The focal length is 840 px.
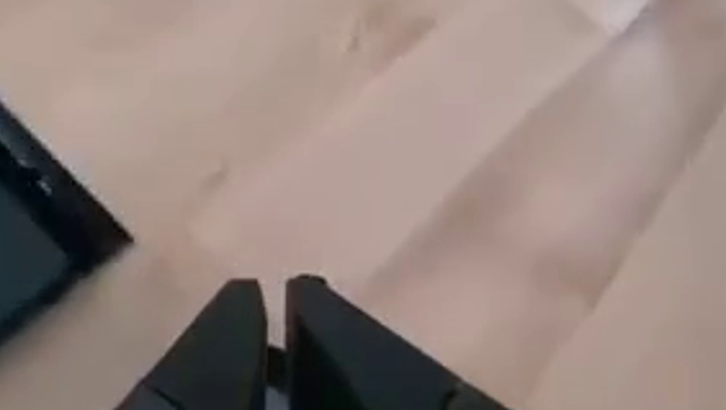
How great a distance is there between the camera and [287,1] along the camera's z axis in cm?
26.6

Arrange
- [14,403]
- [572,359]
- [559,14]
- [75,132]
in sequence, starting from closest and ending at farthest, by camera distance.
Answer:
[14,403] → [75,132] → [572,359] → [559,14]

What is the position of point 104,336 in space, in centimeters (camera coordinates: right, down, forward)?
(-6.0, 3.0, 18.5)

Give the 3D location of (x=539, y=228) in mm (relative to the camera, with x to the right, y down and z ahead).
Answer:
(50, 7, 262)

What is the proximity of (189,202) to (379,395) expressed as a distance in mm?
148

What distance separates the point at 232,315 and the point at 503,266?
6.52 inches

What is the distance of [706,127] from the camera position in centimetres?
32.4

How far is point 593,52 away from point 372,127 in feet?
0.352

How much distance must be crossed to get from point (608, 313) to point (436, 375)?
0.189 metres

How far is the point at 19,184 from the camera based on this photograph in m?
0.189

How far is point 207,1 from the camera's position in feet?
0.825

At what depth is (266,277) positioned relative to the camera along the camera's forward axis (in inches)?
8.37

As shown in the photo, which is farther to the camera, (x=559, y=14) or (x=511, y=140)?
(x=559, y=14)

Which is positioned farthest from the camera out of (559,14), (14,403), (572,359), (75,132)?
(559,14)

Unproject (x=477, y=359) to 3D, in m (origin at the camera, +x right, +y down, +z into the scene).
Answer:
(0.028, 0.040, 0.229)

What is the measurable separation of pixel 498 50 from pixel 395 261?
0.101 meters

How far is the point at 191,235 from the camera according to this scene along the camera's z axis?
0.209 meters

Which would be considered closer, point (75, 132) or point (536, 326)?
point (75, 132)

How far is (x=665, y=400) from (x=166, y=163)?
5.98 inches

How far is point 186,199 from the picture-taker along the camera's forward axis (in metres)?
0.213

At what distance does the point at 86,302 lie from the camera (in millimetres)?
187

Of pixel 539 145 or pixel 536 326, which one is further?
pixel 539 145

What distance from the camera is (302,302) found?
0.097 meters
